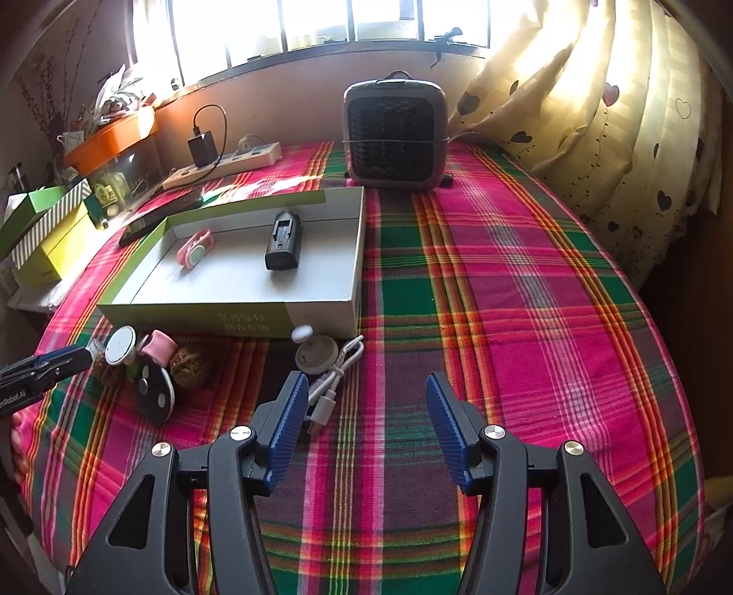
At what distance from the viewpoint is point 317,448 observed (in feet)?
0.440

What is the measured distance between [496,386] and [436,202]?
0.215 m

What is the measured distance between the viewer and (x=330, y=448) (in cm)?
13.4

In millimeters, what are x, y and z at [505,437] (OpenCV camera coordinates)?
(43, 39, 71)

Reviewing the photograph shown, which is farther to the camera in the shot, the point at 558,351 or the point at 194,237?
the point at 194,237

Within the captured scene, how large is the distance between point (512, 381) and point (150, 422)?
23.9cm

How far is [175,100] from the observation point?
1.429 ft

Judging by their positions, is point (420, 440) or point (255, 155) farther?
point (255, 155)

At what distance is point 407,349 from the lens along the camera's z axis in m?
0.172

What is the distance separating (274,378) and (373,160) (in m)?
0.250

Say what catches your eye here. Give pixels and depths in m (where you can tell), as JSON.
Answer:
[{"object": "white cable", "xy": [330, 383]}, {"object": "shallow box", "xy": [320, 311], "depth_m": 0.159}, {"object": "black charger", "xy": [283, 238], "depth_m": 0.224}, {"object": "pink clip", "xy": [196, 249], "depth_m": 0.242}]

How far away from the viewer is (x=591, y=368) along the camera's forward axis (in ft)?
0.474

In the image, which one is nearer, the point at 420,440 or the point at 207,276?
the point at 420,440

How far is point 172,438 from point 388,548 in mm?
142

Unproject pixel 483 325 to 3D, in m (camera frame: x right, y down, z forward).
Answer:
(0.081, 0.012, 0.179)

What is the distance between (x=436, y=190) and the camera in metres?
0.315

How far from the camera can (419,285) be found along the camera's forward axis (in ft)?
0.679

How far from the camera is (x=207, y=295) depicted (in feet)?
0.709
